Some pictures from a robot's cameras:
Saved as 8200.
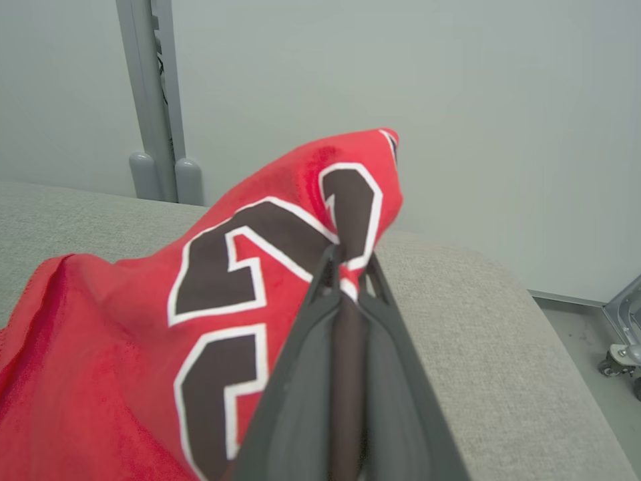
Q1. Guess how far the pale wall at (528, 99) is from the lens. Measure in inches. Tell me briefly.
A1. I'd estimate 17.3 inches.

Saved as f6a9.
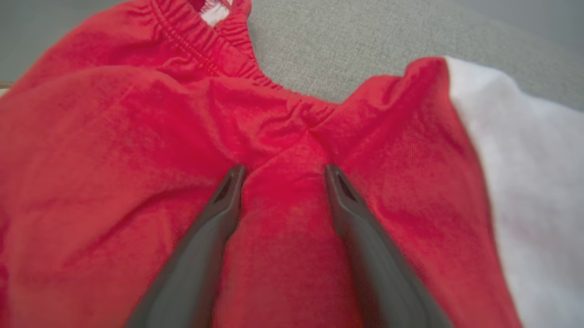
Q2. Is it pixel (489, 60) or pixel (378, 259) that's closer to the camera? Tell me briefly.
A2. Looks like pixel (378, 259).

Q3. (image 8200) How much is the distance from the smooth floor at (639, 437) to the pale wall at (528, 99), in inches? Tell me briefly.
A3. They're about 24.7 inches apart.

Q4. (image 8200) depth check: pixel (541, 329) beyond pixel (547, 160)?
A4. No

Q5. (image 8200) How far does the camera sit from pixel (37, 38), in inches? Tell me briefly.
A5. Around 16.9 inches.

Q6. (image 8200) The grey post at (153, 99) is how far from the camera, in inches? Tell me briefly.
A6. 19.2 inches, roughly.

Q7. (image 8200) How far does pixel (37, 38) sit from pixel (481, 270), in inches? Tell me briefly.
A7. Looks like 24.0 inches.

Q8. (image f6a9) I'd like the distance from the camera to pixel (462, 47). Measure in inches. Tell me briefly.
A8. About 4.8 inches from the camera.

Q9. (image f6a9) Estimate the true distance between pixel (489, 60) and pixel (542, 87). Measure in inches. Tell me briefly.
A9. Best guess: 1.2 inches.

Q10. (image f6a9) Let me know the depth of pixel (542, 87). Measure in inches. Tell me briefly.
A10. Close to 4.5 inches.

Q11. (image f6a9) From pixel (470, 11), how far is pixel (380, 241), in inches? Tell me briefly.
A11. Around 6.5 inches.

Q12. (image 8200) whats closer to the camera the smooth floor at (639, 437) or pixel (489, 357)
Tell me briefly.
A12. Pixel (489, 357) is nearer.

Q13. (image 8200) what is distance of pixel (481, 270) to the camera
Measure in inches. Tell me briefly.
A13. Its depth is about 11.7 inches.

